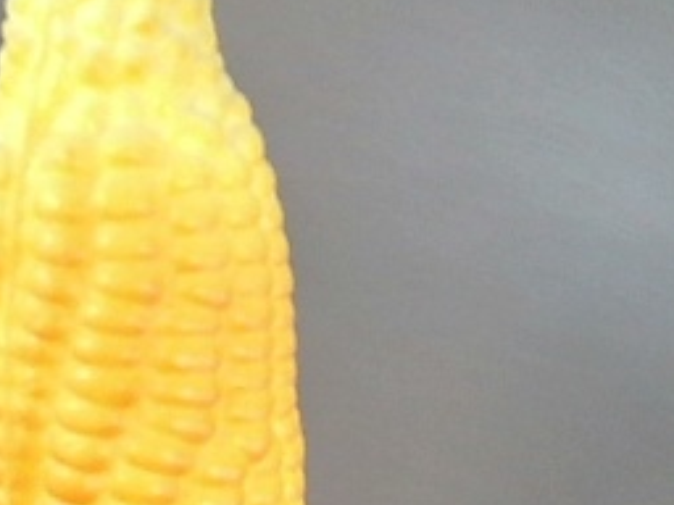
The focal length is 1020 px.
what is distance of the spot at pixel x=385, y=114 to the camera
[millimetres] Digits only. 333
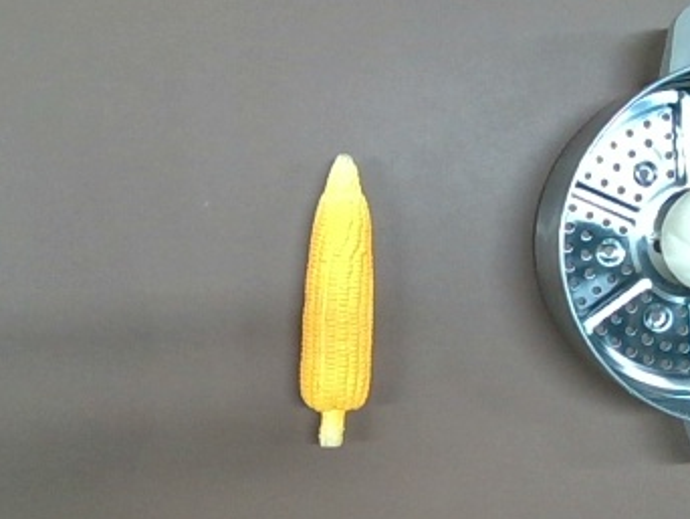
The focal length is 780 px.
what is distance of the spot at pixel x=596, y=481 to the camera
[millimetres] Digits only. 581
